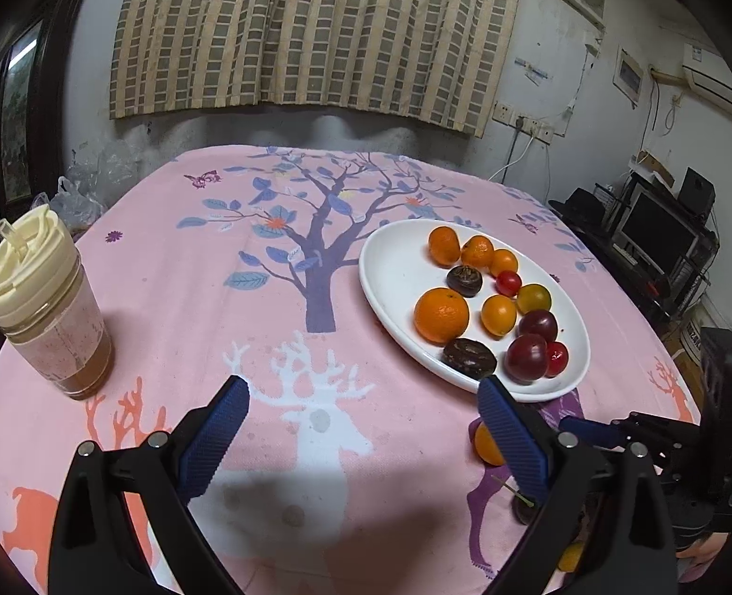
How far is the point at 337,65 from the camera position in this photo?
0.746 m

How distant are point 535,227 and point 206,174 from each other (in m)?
0.642

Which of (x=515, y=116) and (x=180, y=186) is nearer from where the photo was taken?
(x=180, y=186)

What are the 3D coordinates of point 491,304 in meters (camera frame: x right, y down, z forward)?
(0.113, 0.006, 0.246)

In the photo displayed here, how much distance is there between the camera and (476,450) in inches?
6.50

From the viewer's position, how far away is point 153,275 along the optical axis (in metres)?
0.229

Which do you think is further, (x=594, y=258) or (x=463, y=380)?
(x=594, y=258)

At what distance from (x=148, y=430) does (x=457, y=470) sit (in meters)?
0.203

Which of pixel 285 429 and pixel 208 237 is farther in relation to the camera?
pixel 208 237

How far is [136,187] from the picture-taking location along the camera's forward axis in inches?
13.55

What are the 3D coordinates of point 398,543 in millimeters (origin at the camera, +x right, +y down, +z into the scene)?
(19, 138, 120)

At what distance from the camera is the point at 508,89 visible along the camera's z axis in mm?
848

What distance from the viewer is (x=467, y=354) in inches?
7.75

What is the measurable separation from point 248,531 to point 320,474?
2.25 inches

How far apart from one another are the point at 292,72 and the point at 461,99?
1.866 feet

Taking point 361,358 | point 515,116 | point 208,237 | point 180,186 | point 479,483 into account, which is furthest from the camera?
point 515,116

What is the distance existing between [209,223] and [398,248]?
22.9 cm

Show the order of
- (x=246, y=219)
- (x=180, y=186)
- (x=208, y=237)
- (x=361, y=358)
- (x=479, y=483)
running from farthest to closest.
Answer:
(x=180, y=186)
(x=246, y=219)
(x=208, y=237)
(x=361, y=358)
(x=479, y=483)

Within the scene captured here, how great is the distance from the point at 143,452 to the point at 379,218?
1.247ft

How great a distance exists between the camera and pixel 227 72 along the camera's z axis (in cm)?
60.7

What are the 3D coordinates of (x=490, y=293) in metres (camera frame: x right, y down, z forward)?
(0.140, -0.004, 0.306)

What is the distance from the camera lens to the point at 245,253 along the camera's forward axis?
0.283m

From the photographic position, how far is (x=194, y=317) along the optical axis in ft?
0.685
